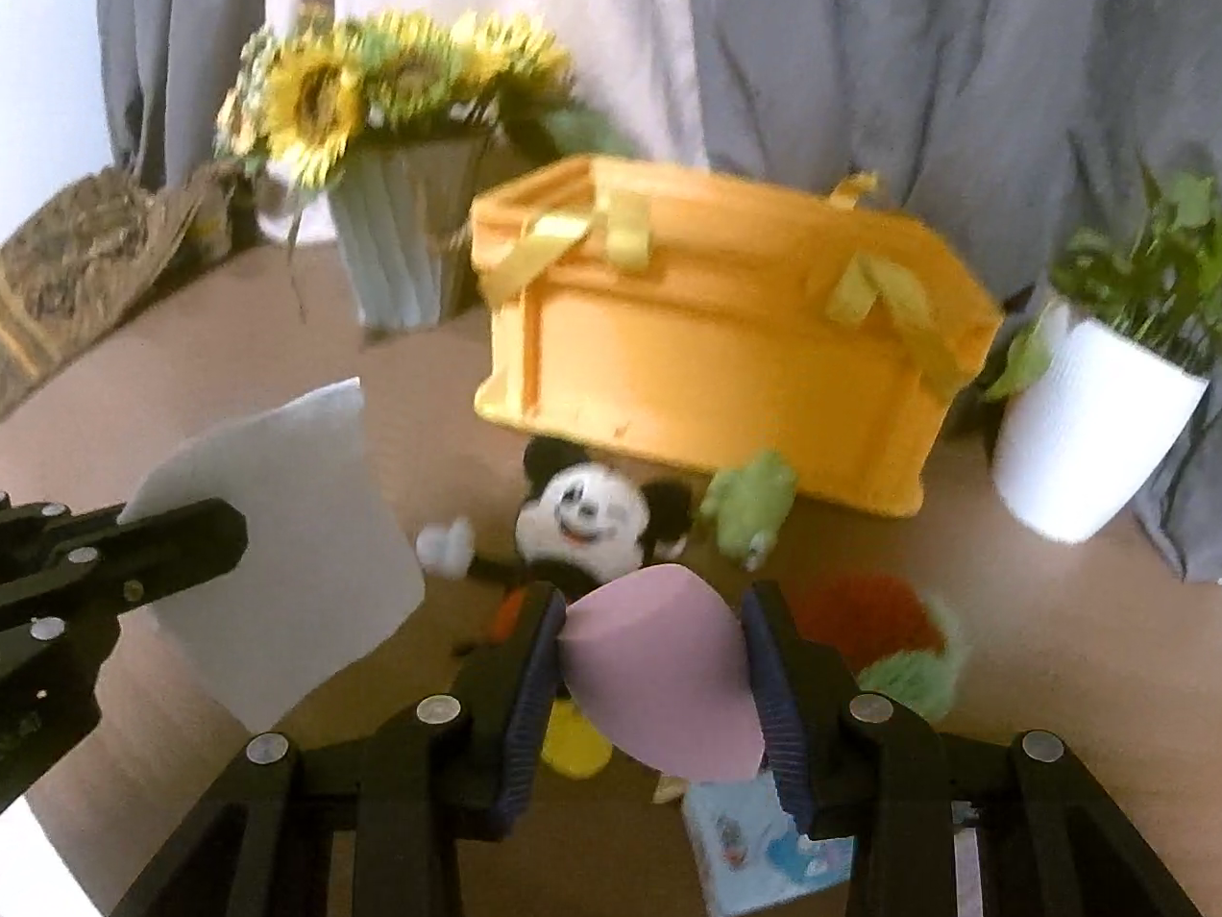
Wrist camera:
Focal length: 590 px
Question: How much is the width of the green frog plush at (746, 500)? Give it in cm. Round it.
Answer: Roughly 4 centimeters.

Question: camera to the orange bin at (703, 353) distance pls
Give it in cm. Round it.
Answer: 32 centimeters, roughly.

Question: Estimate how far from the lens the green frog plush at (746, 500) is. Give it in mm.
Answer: Somewhere near 291 millimeters.

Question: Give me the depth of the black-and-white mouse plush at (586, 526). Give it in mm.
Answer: The camera is 251 millimeters from the black-and-white mouse plush at (586, 526).

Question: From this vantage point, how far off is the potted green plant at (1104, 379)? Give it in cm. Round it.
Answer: About 27 centimeters.

